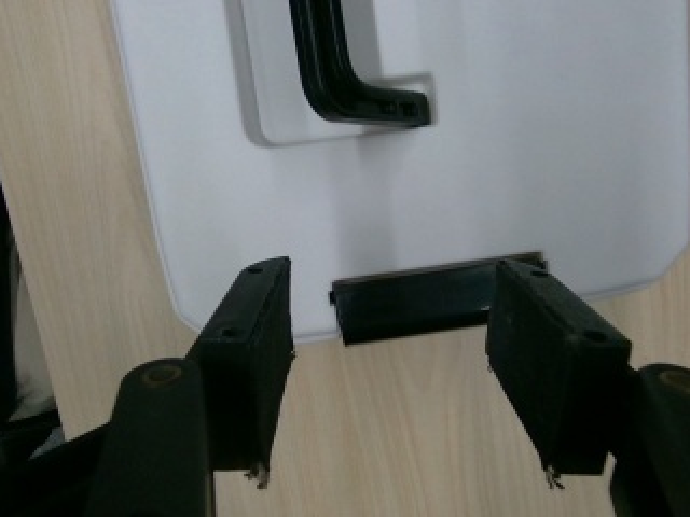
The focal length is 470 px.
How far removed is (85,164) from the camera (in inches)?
11.14

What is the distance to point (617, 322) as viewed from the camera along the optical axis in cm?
31.0

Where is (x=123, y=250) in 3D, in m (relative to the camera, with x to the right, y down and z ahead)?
(-0.138, -0.005, 0.291)

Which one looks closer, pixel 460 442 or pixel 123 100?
pixel 123 100

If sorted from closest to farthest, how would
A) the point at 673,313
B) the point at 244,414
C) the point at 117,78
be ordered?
the point at 244,414 < the point at 117,78 < the point at 673,313

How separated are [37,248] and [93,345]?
70mm

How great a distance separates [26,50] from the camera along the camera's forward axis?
27.3 cm

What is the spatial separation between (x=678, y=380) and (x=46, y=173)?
323 mm

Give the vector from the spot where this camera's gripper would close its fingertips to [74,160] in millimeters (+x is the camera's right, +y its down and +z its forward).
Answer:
(-173, -68, 170)

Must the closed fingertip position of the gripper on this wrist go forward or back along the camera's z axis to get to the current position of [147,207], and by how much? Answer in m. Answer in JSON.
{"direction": "forward", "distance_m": 0.176}

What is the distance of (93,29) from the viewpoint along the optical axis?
0.273 meters

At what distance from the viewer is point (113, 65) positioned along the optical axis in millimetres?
276

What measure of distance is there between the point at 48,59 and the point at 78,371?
193 millimetres

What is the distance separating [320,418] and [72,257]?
189 mm

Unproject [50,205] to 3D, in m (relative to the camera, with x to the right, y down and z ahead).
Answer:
(-0.181, -0.032, 0.285)

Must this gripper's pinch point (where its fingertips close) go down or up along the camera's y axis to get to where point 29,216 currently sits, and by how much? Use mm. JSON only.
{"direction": "up", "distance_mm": 35}

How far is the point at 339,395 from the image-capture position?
1.014ft

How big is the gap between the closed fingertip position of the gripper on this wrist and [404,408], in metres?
0.222

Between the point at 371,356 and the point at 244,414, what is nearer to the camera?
the point at 244,414

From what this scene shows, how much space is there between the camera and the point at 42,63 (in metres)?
0.274

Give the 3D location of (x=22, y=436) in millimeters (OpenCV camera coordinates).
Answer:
(-340, 188, 488)

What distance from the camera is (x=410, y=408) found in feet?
1.025

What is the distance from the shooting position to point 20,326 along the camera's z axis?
1.213 ft

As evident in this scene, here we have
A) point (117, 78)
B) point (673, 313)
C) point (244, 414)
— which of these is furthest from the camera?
point (673, 313)

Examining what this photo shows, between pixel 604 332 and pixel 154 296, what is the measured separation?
0.904ft

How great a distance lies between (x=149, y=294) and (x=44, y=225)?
76 millimetres

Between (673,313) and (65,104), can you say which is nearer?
(65,104)
